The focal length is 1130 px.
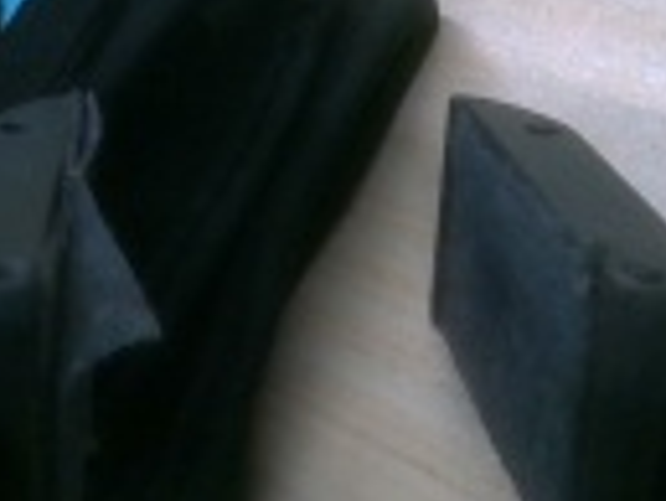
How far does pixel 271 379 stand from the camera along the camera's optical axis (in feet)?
0.358

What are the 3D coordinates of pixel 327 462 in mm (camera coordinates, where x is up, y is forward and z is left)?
(-21, 118, 1)

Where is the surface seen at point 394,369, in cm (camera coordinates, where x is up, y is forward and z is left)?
(-1.2, 11.8, -0.6)

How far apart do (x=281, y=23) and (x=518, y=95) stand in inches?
1.12

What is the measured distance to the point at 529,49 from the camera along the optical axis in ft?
0.397

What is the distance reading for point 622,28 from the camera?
117 millimetres

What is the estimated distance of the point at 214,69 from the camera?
104 mm

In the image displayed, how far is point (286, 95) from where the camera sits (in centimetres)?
10.5

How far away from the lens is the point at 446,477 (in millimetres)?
113

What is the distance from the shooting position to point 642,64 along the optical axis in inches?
4.55

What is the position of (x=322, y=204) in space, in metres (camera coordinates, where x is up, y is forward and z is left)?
(0.004, 0.106, 0.001)

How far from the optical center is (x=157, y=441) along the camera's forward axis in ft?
0.331

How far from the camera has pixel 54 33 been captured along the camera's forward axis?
0.110m

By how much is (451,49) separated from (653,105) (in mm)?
20

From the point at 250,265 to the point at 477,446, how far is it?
0.094ft
